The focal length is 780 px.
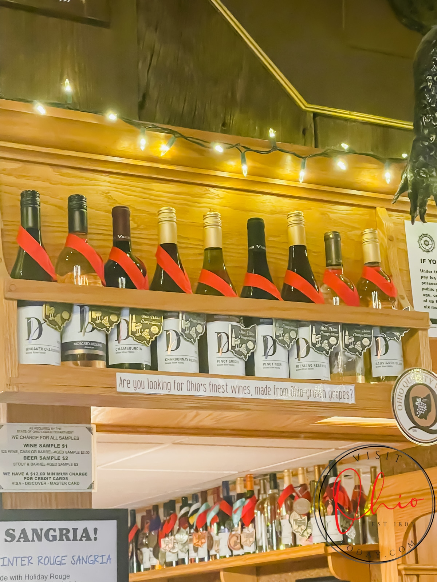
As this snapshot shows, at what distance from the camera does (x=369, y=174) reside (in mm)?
1899

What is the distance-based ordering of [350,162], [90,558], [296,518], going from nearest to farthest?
1. [90,558]
2. [350,162]
3. [296,518]

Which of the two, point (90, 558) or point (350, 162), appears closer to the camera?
point (90, 558)

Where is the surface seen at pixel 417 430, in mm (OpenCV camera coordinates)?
(431, 303, 1684)

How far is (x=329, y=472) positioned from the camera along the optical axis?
7.99 ft

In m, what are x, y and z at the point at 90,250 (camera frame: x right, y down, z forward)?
(-0.25, -0.08, 1.51)

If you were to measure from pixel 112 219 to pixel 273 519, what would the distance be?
57.2 inches

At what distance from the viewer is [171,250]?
1644 millimetres

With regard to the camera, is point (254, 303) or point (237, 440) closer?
point (254, 303)

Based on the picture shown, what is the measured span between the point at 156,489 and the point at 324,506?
2.41 feet

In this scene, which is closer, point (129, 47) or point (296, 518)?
point (129, 47)

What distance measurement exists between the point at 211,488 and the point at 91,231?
1626mm

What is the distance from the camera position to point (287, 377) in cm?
155

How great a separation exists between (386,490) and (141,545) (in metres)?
1.58

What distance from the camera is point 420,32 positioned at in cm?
226

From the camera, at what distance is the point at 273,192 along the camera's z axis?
1.86m

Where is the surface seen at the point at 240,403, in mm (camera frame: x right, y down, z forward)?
(42, 214, 1476)

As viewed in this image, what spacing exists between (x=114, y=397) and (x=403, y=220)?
99 centimetres

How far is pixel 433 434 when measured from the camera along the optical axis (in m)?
1.70

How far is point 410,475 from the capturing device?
82.5 inches

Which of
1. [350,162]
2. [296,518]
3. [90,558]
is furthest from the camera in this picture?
[296,518]

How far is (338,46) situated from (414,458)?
1159 millimetres

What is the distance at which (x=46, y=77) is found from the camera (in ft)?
5.66
